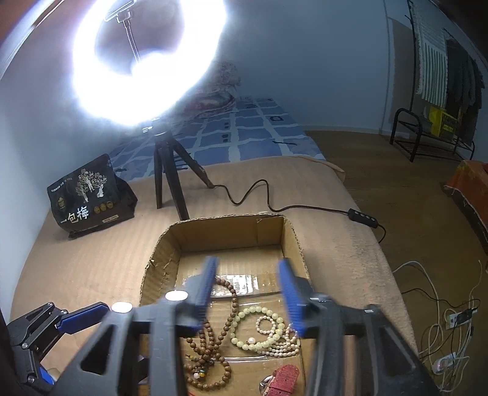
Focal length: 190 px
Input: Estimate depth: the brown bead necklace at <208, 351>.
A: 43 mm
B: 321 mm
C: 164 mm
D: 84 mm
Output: C
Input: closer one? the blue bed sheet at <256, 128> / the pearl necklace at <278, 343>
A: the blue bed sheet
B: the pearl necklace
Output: B
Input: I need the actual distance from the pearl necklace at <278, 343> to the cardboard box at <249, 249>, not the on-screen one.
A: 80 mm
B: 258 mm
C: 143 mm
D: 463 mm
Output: C
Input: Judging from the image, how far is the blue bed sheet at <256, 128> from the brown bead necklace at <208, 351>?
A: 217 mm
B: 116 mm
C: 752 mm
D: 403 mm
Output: C
